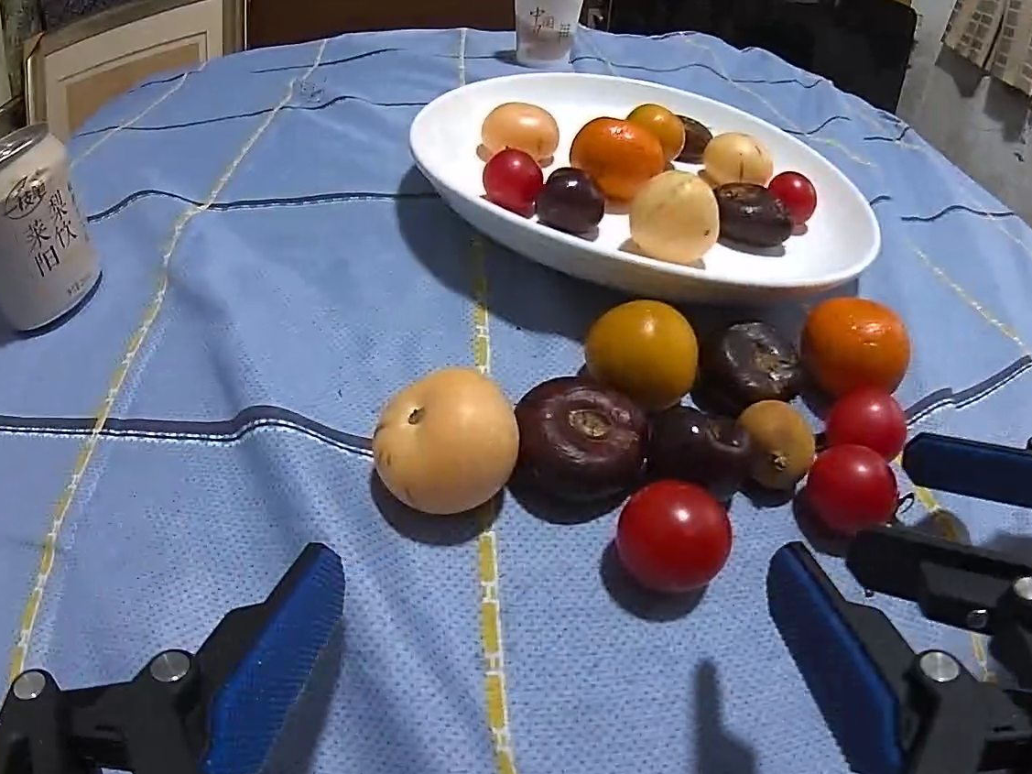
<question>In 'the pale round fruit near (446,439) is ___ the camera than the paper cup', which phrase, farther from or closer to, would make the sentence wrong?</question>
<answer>Farther from.</answer>
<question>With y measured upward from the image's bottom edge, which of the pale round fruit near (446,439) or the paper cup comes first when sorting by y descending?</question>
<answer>The paper cup.</answer>
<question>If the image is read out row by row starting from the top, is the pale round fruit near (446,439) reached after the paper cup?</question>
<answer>Yes.</answer>
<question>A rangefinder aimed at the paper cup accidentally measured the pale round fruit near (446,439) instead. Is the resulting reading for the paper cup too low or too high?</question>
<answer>Too low.</answer>
